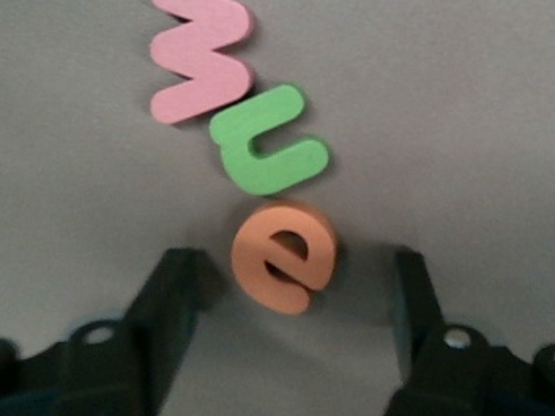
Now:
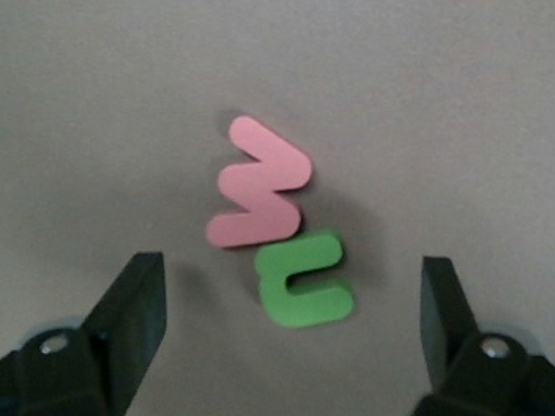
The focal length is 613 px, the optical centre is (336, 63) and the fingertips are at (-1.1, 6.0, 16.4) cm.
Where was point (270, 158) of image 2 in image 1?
[201, 14]
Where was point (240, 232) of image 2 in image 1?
[187, 103]
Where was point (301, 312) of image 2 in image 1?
[273, 176]
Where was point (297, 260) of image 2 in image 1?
[256, 120]
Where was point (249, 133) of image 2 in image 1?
out of view
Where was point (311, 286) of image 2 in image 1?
[278, 145]
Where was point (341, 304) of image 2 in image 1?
[315, 158]
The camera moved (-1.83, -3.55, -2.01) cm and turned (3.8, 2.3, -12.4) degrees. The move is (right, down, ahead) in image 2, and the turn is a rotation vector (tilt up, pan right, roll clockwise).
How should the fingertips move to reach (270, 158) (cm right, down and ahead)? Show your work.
In image 1: (201, 14)
Lens distortion: small
Without the rotation = (201, 14) rotated by (-3.8, -2.3, 12.4) degrees = (185, 24)
Disparity in y = 24 - 158 = -134 px
Pixels from centre = 24 - 63 = -39 px
Depth = (focal length * move down - pixels from centre * move ahead) / disparity = (613 * (-3.55) - (-39) * (-2.01)) / (-134) = (-2176.15 - 78.39) / (-134) = -2254.54 / (-134) = 16.8 cm
Right of the camera = (x - centre x) * depth / focal length = (270 - 336) * 16.8 / 613 = -1.8 cm
Down from the camera = (y - centre y) * depth / focal length = (158 - 63) * 16.8 / 613 = 2.6 cm
Offset = (right, down, depth) - fingertips = (-1.8, 2.6, 16.8) - (-1.1, 6.0, 16.4) = (-0.7, -3.4, 0.4) cm
Would the fingertips close on that exact spot? no
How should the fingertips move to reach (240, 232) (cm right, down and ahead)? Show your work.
In image 1: (187, 103)
Lens distortion: small
Without the rotation = (187, 103) rotated by (-3.8, -2.3, 12.4) degrees = (150, 108)
Disparity in y = 108 - 232 = -124 px
Pixels from centre = 108 - 63 = 45 px
Depth = (focal length * move down - pixels from centre * move ahead) / disparity = (613 * (-3.55) - 45 * (-2.01)) / (-124) = (-2176.15 - (-90.45)) / (-124) = -2085.7 / (-124) = 16.8 cm
Right of the camera = (x - centre x) * depth / focal length = (240 - 336) * 16.8 / 613 = -2.6 cm
Down from the camera = (y - centre y) * depth / focal length = (232 - 63) * 16.8 / 613 = 4.6 cm
Offset = (right, down, depth) - fingertips = (-2.6, 4.6, 16.8) - (-1.1, 6.0, 16.4) = (-1.5, -1.4, 0.4) cm
Would the fingertips close on that exact spot? maybe
